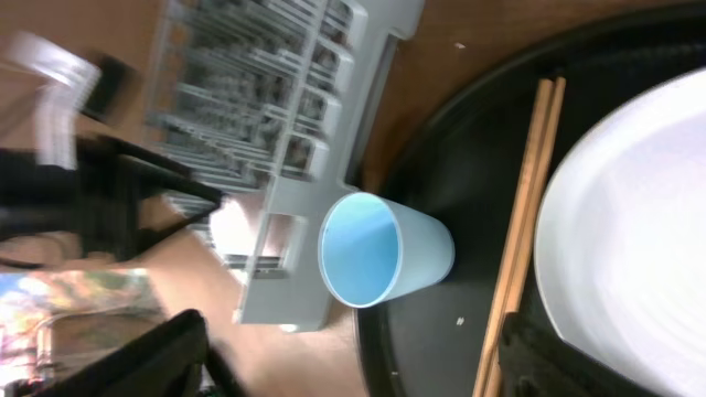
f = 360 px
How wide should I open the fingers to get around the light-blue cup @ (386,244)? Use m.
0.094 m.
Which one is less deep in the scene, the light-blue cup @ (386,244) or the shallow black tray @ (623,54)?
The shallow black tray.
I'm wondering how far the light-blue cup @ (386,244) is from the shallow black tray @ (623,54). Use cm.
19.8 cm.
